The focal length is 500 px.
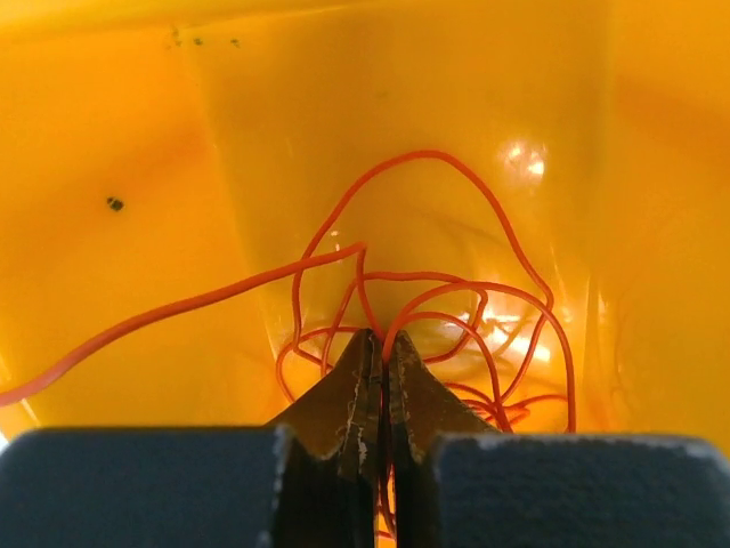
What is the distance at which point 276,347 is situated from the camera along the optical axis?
0.171 meters

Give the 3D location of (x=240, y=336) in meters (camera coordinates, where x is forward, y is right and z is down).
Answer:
(0.157, -0.039, 0.019)

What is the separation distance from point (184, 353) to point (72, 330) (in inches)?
1.26

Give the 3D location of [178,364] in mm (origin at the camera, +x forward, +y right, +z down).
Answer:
(136, -50, 24)

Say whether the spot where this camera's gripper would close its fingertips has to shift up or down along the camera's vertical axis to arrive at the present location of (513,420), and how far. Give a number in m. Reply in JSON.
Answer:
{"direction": "down", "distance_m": 0.031}

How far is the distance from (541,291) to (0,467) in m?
0.144

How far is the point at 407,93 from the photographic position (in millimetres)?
136

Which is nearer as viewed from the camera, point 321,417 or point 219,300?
point 321,417

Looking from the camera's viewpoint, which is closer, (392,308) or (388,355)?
(388,355)

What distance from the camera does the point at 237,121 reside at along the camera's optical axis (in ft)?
0.473

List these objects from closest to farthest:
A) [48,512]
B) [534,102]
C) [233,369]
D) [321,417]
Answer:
1. [48,512]
2. [321,417]
3. [534,102]
4. [233,369]

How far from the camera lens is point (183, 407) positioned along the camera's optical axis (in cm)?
13.7

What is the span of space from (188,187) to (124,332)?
0.143ft

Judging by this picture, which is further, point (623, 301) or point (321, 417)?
point (623, 301)

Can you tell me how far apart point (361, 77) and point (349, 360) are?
0.251 feet

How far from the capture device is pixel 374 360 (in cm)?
11.6

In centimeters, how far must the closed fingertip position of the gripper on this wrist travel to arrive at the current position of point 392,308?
1.6

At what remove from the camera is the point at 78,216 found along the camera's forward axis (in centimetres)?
11.2

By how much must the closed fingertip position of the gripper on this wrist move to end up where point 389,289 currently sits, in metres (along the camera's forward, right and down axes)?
(0.010, 0.001, -0.015)

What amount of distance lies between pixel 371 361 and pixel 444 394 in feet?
0.084

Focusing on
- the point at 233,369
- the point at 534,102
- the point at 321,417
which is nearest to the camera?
the point at 321,417

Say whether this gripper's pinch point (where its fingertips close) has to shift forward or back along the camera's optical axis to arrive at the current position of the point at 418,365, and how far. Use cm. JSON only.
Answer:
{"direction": "back", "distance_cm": 4.0}

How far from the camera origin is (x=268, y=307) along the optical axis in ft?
0.544

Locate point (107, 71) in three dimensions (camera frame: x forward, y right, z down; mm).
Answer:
(117, -59, -47)

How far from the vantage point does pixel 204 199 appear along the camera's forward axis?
5.70 inches

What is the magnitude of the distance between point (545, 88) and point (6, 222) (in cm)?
12.9

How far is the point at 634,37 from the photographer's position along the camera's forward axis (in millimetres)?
119
